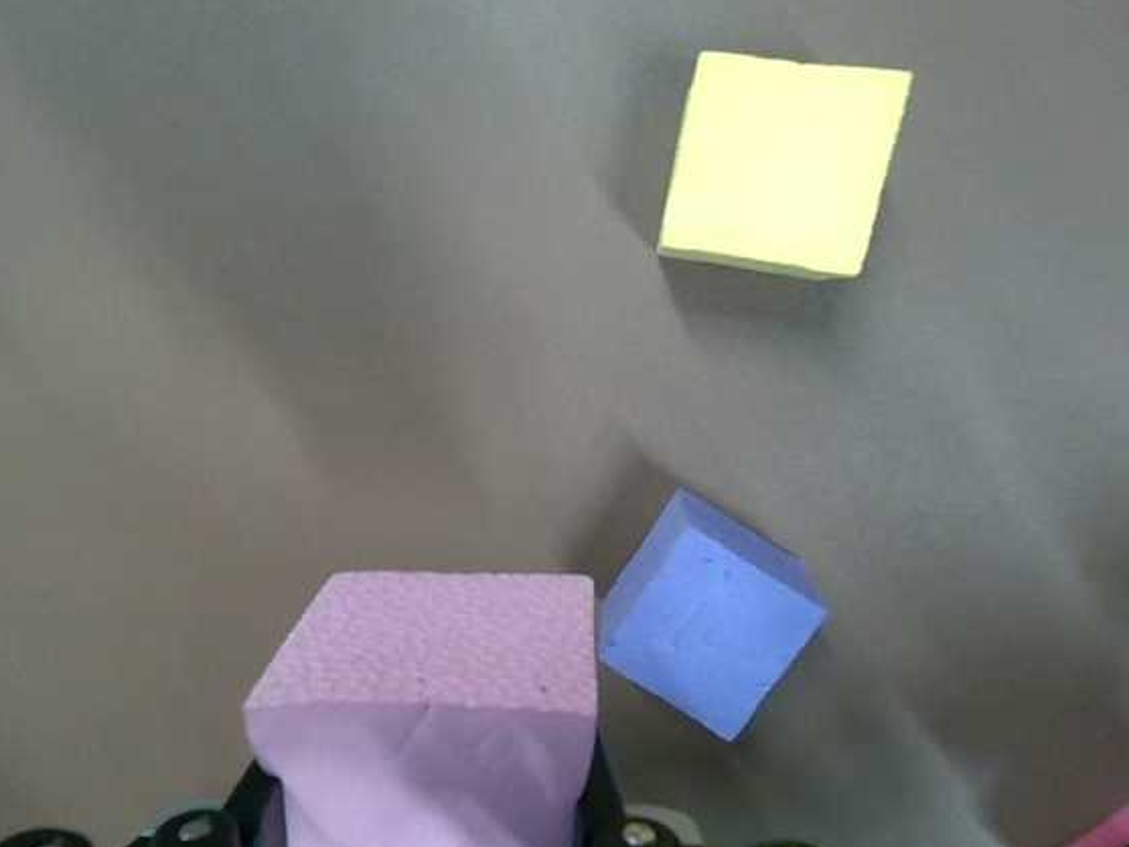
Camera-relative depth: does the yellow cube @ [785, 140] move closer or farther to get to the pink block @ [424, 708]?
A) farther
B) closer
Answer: B) closer
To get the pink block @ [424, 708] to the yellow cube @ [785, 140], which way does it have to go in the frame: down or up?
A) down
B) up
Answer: B) up
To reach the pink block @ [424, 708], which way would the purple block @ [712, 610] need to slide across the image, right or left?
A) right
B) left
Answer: B) left
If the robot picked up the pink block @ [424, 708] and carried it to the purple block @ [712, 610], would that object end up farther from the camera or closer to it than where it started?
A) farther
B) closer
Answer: A) farther
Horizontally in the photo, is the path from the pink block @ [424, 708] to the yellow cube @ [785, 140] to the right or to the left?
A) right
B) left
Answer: A) right
